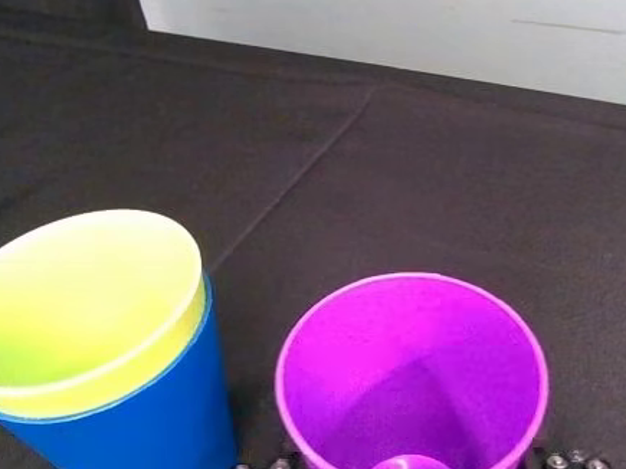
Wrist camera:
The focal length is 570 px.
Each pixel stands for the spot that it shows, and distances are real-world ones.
How far from point column 452, row 439 is point column 419, row 97?
Answer: Taking depth into account, point column 419, row 97 and point column 452, row 439 are 283 millimeters apart.
distance from point column 572, row 79 to the purple cup located at column 410, row 387?
Answer: Measured point to point, point column 572, row 79 and the purple cup located at column 410, row 387 are 583 millimeters apart.
What's the z-distance of the purple cup located at column 410, row 387 from the camera?
Answer: The z-distance from the camera to the purple cup located at column 410, row 387 is 178 millimeters.
